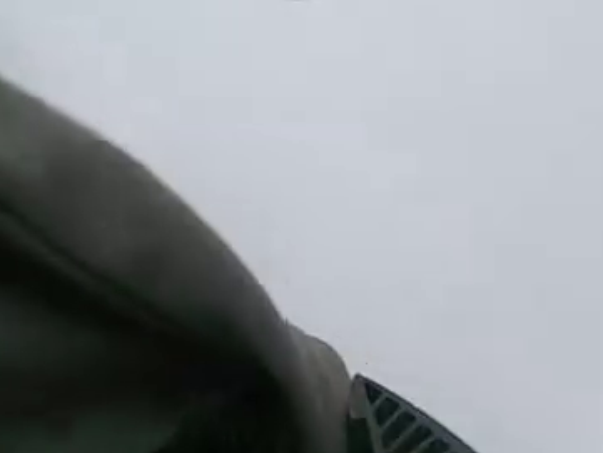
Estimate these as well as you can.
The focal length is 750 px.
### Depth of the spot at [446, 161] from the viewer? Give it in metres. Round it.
0.45

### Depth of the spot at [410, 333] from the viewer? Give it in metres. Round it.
0.48

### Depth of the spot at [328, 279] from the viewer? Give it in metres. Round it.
0.49

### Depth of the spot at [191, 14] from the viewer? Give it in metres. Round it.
0.47

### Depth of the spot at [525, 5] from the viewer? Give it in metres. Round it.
0.41

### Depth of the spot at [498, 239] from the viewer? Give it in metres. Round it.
0.45

